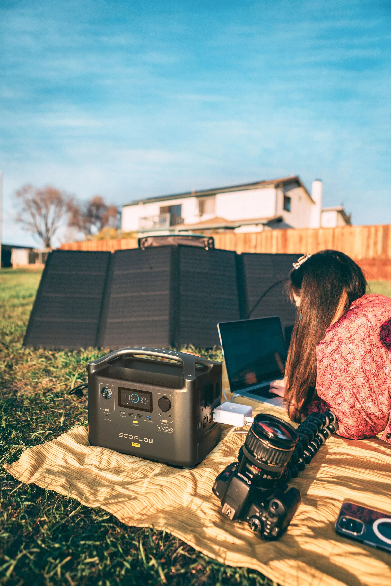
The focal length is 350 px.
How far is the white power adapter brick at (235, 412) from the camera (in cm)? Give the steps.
Edge pixels: (213, 410), (253, 418)
True span ≈ 20.6 cm
Apparent span = √((253 − 213)² + (418 − 410)²) = 41 px
Distance = focal length × true span / apparent span = 350 × 20.6 / 41 = 175.9 cm
